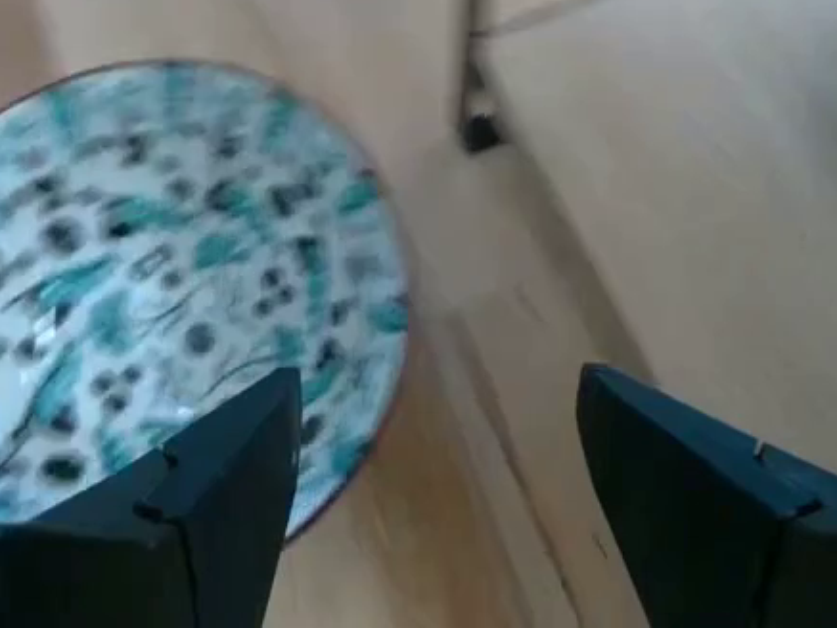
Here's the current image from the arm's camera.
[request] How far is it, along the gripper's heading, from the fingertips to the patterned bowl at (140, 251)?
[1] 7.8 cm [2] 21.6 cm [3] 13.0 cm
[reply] 1
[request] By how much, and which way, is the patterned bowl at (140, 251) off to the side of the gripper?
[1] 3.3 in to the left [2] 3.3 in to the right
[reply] 1
